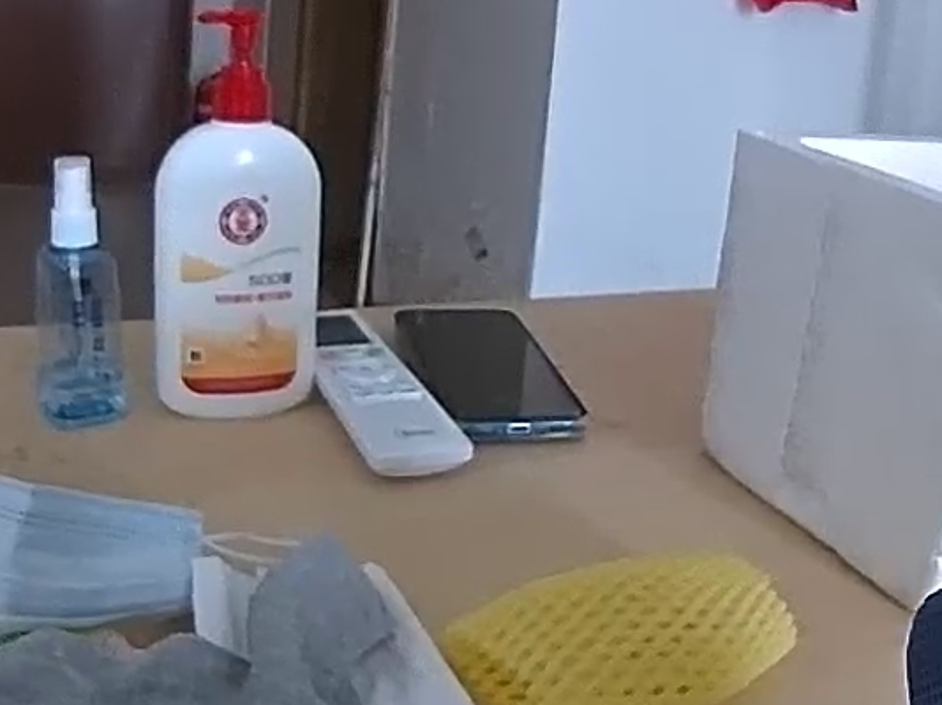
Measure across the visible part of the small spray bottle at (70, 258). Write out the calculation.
True span ~ 13.1 cm
Edges: (63, 157), (83, 428)
Span in pixels = sqrt((83 - 63)**2 + (428 - 157)**2) = 272 px
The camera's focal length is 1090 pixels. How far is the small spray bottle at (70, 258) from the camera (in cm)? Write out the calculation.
Distance = focal length * true span / span in pixels = 1090 * 13.1 / 272 = 52.5 cm
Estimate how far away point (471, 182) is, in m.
2.151
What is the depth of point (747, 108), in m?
2.003
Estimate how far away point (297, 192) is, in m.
0.514
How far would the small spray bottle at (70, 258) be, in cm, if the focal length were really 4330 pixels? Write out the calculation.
Distance = focal length * true span / span in pixels = 4330 * 13.1 / 272 = 208.5 cm
